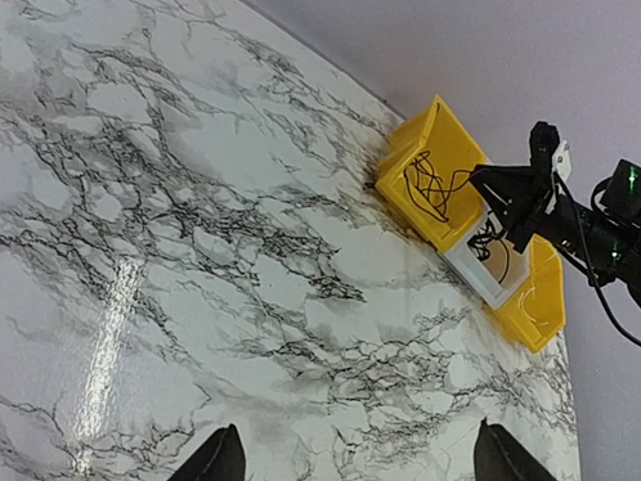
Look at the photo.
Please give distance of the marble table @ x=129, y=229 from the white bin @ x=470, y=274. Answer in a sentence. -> I get 39.6 cm.
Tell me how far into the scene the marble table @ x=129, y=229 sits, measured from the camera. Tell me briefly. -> Looks like 29.6 cm.
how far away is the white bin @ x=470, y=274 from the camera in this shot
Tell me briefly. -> Depth: 51.7 cm.
